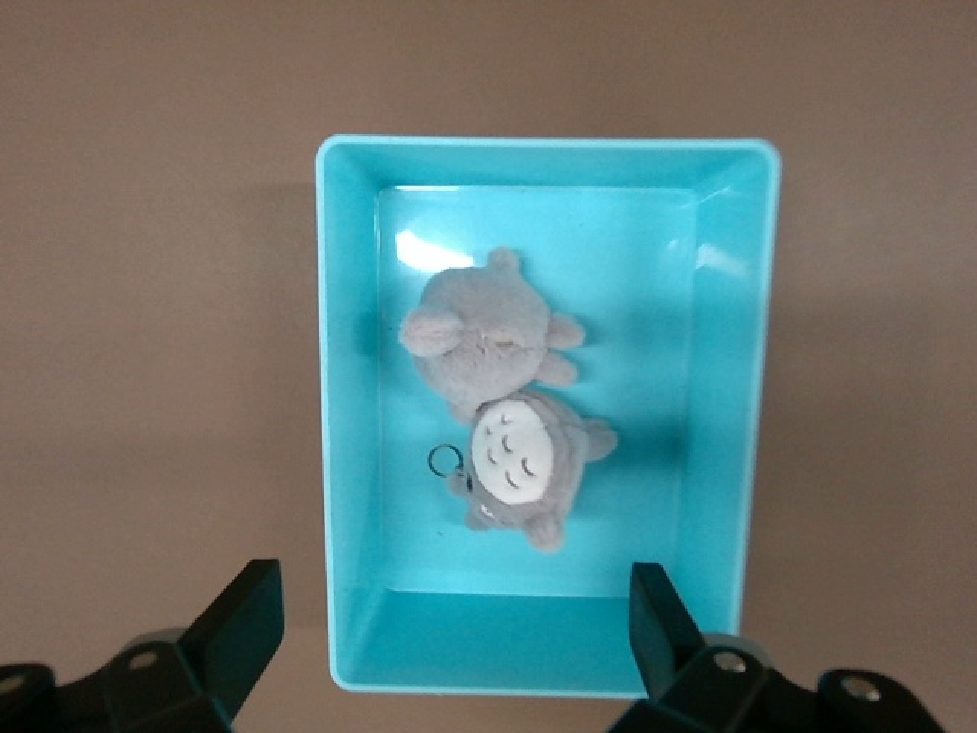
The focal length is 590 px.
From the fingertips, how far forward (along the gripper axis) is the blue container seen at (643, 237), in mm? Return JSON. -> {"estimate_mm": 258}
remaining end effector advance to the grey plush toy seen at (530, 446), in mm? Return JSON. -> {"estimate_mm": 200}
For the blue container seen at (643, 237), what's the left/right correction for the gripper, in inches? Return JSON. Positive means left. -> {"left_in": -4.5}
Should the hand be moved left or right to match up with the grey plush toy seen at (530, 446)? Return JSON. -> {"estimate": "right"}
